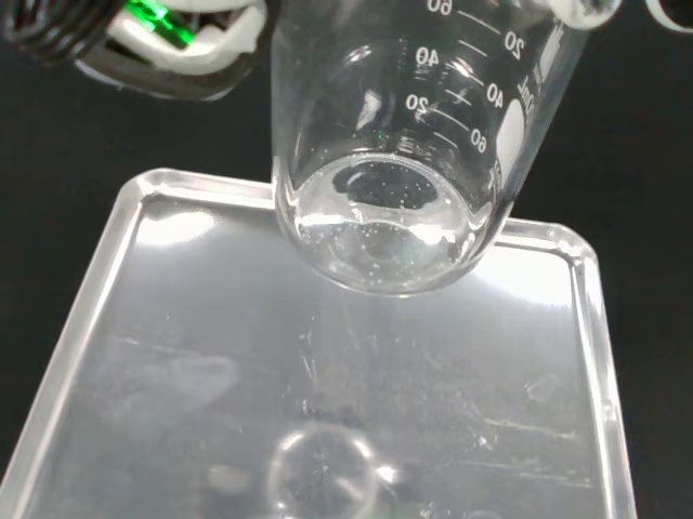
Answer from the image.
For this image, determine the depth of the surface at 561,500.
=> Maybe 20.8 centimeters.
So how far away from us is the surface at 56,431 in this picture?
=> It's roughly 20.4 centimeters from the lens.
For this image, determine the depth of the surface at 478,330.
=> The depth is 24.1 centimeters.
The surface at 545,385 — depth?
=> 23.1 centimeters.
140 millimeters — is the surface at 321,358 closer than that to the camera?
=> no
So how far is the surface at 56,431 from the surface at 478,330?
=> I'd say 14.3 centimeters.
